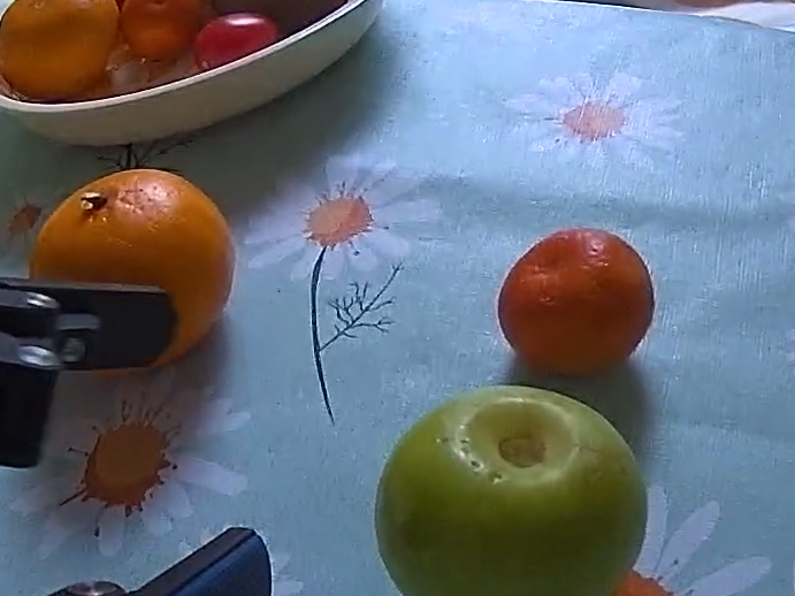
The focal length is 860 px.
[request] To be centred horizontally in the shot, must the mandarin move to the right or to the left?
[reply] Left
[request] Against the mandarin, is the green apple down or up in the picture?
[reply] Down
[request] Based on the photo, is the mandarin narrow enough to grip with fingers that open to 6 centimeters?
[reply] Yep
